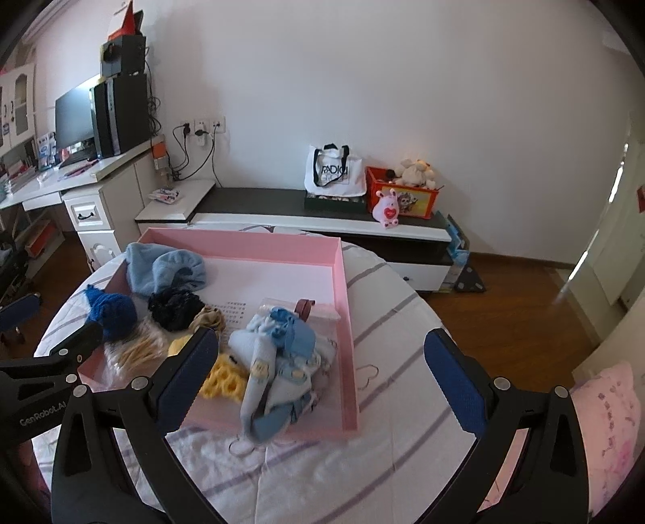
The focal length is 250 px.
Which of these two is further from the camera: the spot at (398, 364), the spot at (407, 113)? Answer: the spot at (407, 113)
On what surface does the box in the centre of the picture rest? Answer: It rests on a round table covered with a white, striped cloth.
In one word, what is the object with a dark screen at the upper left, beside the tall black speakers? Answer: Monitor
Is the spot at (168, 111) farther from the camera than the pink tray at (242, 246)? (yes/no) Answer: yes
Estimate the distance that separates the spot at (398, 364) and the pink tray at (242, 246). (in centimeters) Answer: 25 centimeters
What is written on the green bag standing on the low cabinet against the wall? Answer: The bag is white, not green; it reads "TOKYO".
